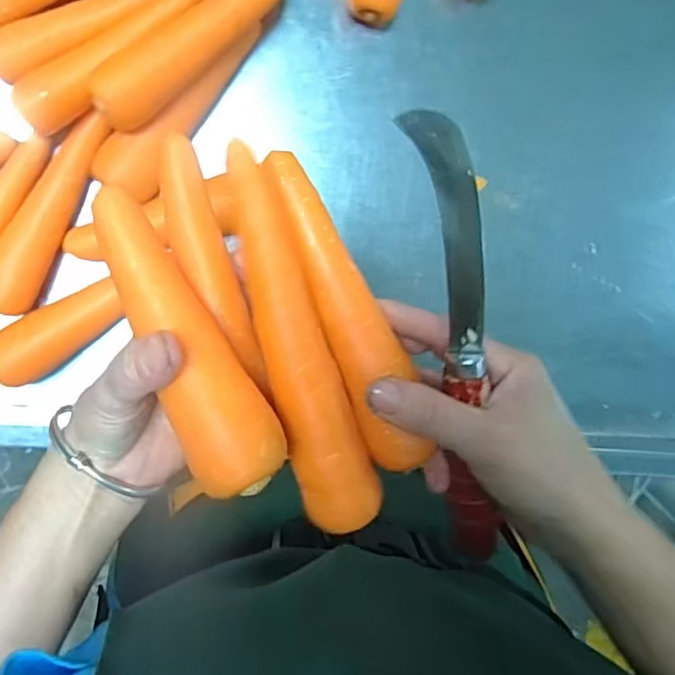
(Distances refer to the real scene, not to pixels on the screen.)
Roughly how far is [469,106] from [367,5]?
120 mm

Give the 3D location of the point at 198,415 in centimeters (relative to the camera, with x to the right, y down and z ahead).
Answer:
(-5.7, 3.0, 22.8)

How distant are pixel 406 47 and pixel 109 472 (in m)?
0.391

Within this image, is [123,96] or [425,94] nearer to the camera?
[123,96]

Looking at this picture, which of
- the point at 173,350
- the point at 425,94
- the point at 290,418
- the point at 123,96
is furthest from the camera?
the point at 425,94

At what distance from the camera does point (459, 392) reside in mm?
274

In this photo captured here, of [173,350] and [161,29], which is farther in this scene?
[161,29]

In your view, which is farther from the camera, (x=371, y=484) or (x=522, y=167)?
(x=522, y=167)

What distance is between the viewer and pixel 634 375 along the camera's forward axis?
560mm

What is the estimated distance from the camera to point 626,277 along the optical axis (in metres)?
0.536

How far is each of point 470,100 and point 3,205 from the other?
0.377m

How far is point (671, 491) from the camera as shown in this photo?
56.34 inches

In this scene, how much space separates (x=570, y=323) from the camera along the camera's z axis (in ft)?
1.742

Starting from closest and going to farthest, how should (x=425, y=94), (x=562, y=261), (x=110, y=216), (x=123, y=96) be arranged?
(x=110, y=216) → (x=123, y=96) → (x=425, y=94) → (x=562, y=261)

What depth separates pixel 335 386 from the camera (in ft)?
0.887

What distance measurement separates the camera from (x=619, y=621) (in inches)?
11.40

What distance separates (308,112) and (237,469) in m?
0.315

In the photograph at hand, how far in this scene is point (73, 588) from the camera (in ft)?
0.912

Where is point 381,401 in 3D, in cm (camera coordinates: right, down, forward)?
(1.7, 2.7, 26.3)

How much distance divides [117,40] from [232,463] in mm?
297

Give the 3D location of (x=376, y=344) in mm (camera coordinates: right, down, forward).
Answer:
(16, 2, 279)

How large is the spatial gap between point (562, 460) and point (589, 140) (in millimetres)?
356

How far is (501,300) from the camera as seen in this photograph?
20.22 inches
